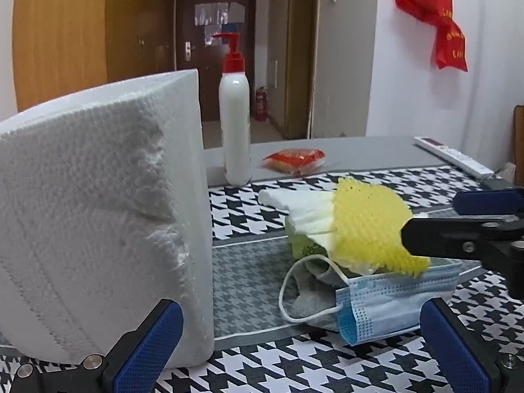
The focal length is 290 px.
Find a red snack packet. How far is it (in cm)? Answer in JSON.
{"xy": [299, 163], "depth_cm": 39.6}
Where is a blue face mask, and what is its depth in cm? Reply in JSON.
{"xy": [374, 307], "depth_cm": 16.7}
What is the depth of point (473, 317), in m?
0.20
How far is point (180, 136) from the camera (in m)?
0.13
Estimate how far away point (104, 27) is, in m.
0.84
